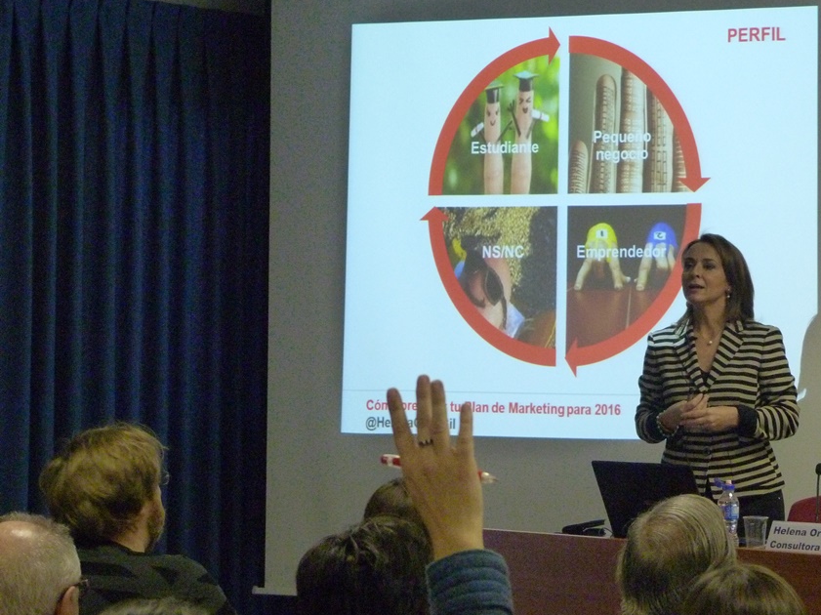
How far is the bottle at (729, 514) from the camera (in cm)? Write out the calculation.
Edges: (721, 483), (738, 546)
Real size ~ 17.9 cm
Size in pixels = sqrt((738 - 721)**2 + (546 - 483)**2) = 65 px
Focal length ~ 2630 px
Depth = focal length * real size / size in pixels = 2630 * 17.9 / 65 = 724.3 cm
